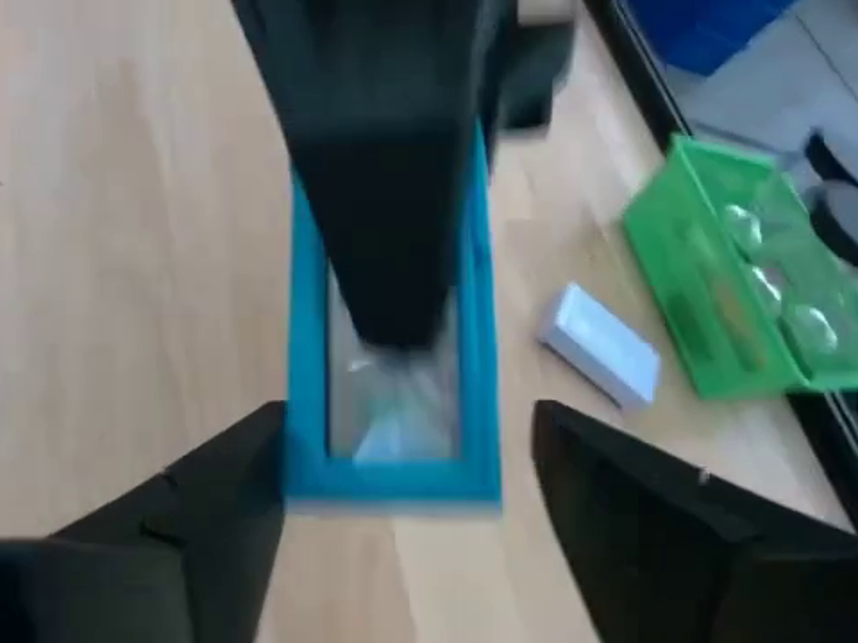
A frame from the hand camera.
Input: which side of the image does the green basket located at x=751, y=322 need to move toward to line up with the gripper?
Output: Left.
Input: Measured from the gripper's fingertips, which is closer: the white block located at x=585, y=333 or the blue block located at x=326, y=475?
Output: The blue block.
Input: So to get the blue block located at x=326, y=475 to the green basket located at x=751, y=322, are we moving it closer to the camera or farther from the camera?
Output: Farther.
